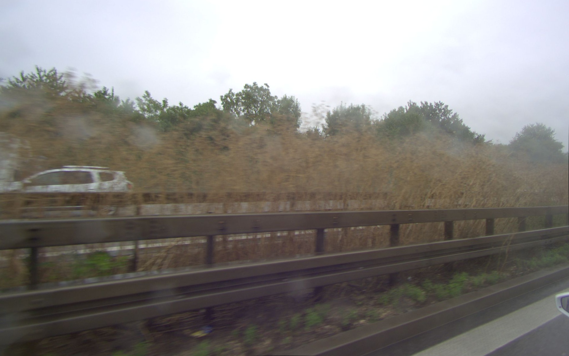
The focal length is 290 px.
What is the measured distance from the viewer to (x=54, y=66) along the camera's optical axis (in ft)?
8.29

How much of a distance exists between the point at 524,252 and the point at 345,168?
4286 mm

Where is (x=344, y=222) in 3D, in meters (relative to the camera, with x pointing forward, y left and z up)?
(3.53, -0.71, -0.50)

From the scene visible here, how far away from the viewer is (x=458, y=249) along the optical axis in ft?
14.3

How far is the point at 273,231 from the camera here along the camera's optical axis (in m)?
3.20

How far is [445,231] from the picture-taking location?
471 cm

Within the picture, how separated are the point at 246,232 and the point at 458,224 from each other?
15.0 feet

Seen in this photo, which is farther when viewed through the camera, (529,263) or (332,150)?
(529,263)

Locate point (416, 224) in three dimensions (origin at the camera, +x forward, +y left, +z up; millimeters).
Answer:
(4749, -2106, -691)

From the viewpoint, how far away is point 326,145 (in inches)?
160

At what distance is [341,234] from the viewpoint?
398cm

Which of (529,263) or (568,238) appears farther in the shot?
(568,238)

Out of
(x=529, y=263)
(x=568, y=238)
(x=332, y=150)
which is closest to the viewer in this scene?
(x=332, y=150)

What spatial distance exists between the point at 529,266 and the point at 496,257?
0.46 meters

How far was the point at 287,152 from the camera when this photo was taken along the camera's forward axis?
12.4 ft

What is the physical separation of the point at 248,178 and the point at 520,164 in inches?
263

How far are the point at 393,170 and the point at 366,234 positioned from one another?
117cm

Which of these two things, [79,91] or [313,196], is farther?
[313,196]

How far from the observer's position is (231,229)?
9.12 ft

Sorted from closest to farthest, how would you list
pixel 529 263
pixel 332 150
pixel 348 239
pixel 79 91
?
pixel 79 91, pixel 332 150, pixel 348 239, pixel 529 263

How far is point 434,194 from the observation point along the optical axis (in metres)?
5.13

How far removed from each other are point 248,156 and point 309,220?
142cm

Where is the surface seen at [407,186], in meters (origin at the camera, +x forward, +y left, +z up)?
(4.38, -1.82, -0.08)
